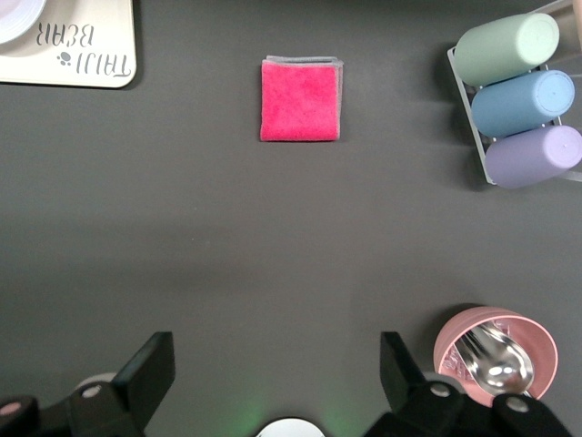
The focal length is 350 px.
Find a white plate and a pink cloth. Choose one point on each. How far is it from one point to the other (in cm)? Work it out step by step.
White plate: pixel (16, 25), depth ≈ 50.2 cm
Pink cloth: pixel (302, 86), depth ≈ 52.0 cm
Difference in the image plane ≈ 41.8 cm
Depth difference = 52.0 - 50.2 = 1.8 cm
Total distance = √(difference in the image plane² + depth difference²) = √(41.8² + 1.8²) = 41.8 cm
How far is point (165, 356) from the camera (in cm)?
14.4
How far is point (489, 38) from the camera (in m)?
0.427
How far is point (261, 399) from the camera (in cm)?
68.0
